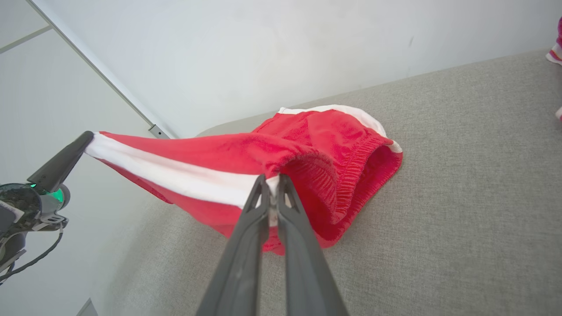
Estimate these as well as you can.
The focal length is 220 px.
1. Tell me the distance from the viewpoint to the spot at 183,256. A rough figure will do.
~27 centimetres.
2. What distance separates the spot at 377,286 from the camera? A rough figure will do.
~15 centimetres.
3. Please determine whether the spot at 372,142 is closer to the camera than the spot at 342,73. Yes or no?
Yes.
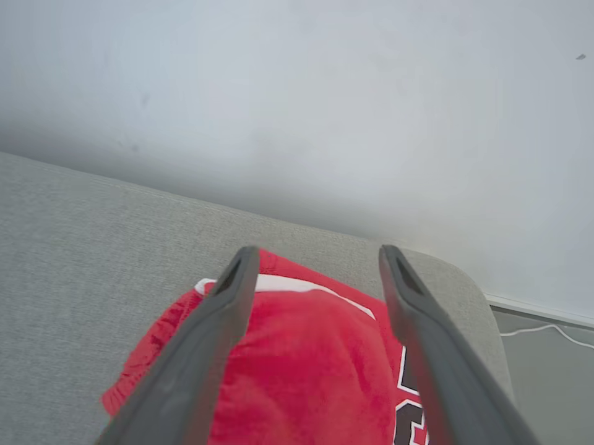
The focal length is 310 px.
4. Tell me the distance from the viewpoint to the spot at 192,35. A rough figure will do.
~26 centimetres.
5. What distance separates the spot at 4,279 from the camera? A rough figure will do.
~24 centimetres.
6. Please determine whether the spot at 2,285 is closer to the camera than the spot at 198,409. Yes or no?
No.
